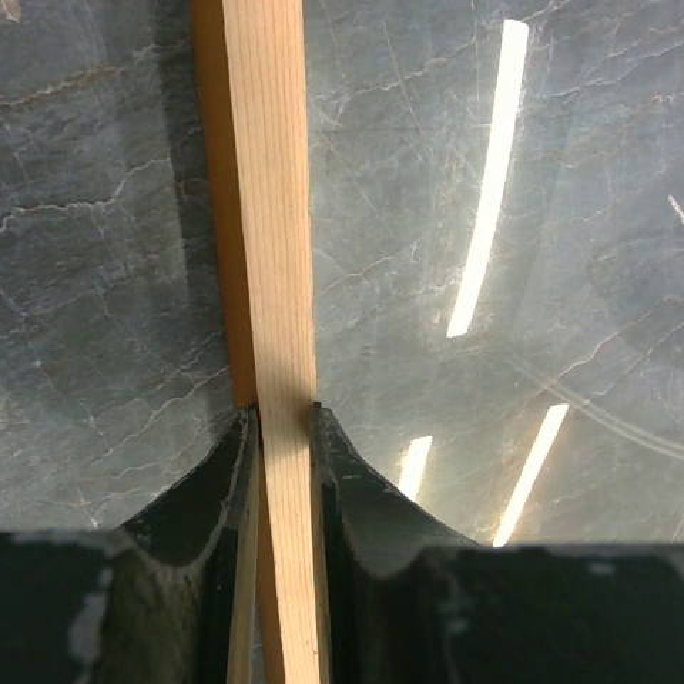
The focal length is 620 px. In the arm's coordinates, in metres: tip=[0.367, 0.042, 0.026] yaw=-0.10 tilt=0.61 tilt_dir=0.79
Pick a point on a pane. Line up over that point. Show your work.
Pane: pixel (660, 224)
Going straight down, the gripper lands at: (286, 420)
Offset right in the picture: about 0.145 m
Offset up in the picture: about 0.031 m
Picture right, in the arm's axes = (cos(yaw), sin(yaw)) = (cos(-0.10), sin(-0.10)) = (0.995, -0.100)
Picture up, in the arm's axes = (-sin(yaw), cos(yaw)) = (0.100, 0.995)
Move = offset right * picture right + offset up * picture up = 0.145 * (0.995, -0.100) + 0.031 * (0.100, 0.995) = (0.147, 0.016) m
Goal = tip + move = (0.367, 0.042) + (0.147, 0.016) = (0.514, 0.058) m
Distance to move = sqrt(0.147^2 + 0.016^2) = 0.148 m
Lined up to begin with (within 0.02 m)? 0.148 >= 0.02, so no
